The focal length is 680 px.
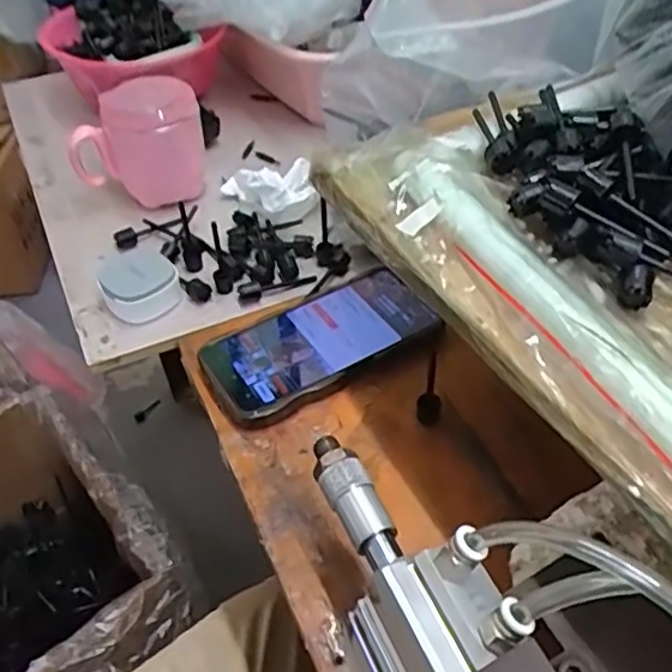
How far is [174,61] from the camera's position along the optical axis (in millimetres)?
638

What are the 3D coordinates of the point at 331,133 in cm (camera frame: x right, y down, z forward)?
(-0.3, -16.8, 56.7)

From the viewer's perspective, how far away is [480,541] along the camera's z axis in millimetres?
266

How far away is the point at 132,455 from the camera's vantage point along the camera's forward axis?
1.350 metres

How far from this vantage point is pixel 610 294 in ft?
1.027

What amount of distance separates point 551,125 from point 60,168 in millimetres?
475

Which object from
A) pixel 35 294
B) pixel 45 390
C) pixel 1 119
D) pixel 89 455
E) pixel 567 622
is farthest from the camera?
pixel 35 294

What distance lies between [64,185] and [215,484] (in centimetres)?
82.7

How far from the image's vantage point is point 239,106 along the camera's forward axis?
72.3cm

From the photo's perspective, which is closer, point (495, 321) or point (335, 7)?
point (495, 321)

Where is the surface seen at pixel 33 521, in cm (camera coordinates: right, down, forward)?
(-38.8, 23.8, 87.7)

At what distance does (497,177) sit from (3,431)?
675 mm

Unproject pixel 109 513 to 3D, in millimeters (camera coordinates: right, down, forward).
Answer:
(-233, 183, 706)

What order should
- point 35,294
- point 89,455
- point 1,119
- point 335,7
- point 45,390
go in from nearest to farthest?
point 335,7 < point 89,455 < point 45,390 < point 1,119 < point 35,294

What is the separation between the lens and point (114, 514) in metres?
0.702

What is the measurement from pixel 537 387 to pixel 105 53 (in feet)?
1.815

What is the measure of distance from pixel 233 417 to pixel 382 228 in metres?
0.162

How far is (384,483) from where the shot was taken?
404 millimetres

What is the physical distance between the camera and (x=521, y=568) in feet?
0.867

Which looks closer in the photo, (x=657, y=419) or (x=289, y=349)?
(x=657, y=419)

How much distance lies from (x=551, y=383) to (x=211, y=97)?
533 mm

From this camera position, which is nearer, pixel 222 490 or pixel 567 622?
pixel 567 622

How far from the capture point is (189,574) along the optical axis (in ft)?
2.193
